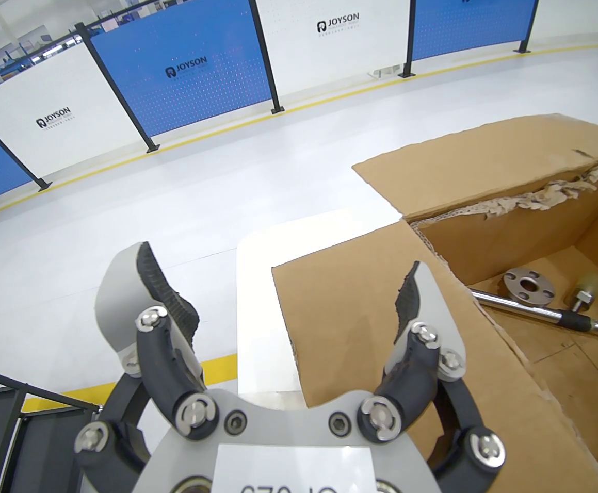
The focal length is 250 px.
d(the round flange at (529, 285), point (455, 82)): 286.2 cm
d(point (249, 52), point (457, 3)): 204.0 cm
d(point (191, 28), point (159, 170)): 121.6 cm
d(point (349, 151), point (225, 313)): 139.6 cm
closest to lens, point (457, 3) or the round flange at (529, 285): The round flange at (529, 285)
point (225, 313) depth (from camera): 112.5 cm
